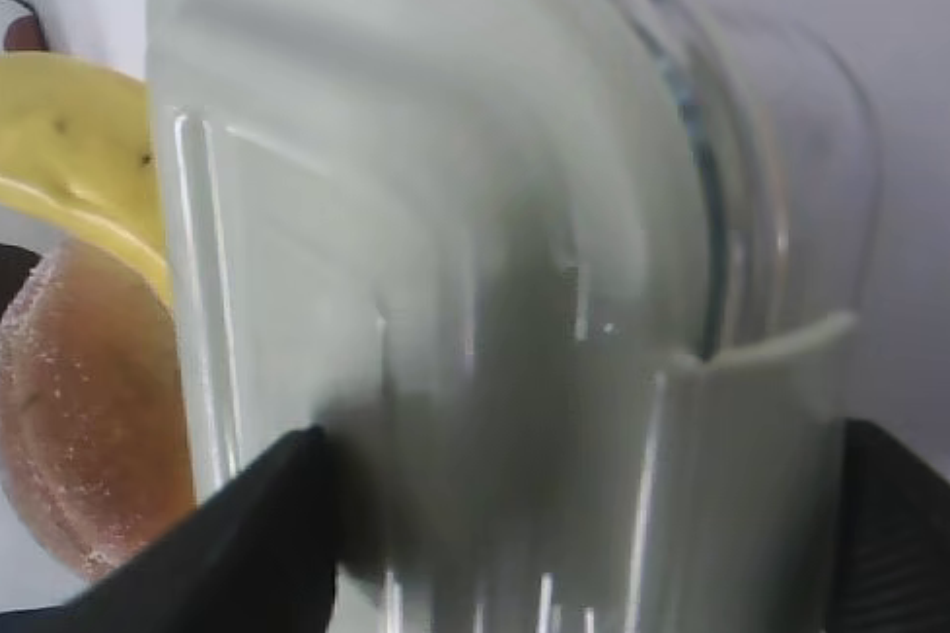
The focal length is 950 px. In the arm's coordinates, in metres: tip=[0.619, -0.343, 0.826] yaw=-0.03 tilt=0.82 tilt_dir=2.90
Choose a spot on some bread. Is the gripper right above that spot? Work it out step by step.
Bread: at (82, 372)
Spot straight below the gripper: (573, 488)
Error right in the picture ≈ -0.203 m
Error up in the picture ≈ -0.040 m (measured parallel to the ground, though from here the point appears above the landing spot)
Picture right, in the arm's axes = (cos(yaw), sin(yaw)) = (cos(-0.03), sin(-0.03)) = (1.000, -0.030)
Picture up, in the arm's axes = (-sin(yaw), cos(yaw)) = (0.030, 1.000)
Move = error right × picture right + error up × picture up = -0.203 × (1.000, -0.030) + (-0.040) × (0.030, 1.000) = (-0.204, -0.034) m
Goal = tip + move = (0.619, -0.343) + (-0.204, -0.034) = (0.415, -0.377) m
Length of the move = √((-0.204)² + (-0.034)²) = 0.207 m
Lined up (within 0.02 m)? 0.207 ≥ 0.02, so no
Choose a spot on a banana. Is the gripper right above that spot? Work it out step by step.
Banana: at (53, 127)
Spot straight below the gripper: (573, 488)
Error right in the picture ≈ -0.148 m
Error up in the picture ≈ 0.035 m
Picture right, in the arm's axes = (cos(yaw), sin(yaw)) = (cos(-0.03), sin(-0.03)) = (1.000, -0.030)
Picture up, in the arm's axes = (-sin(yaw), cos(yaw)) = (0.030, 1.000)
Move = error right × picture right + error up × picture up = -0.148 × (1.000, -0.030) + 0.035 × (0.030, 1.000) = (-0.147, 0.039) m
Goal = tip + move = (0.619, -0.343) + (-0.147, 0.039) = (0.472, -0.304) m
Length of the move = √((-0.147)² + 0.039²) = 0.152 m
Lined up (within 0.02 m)? 0.152 ≥ 0.02, so no
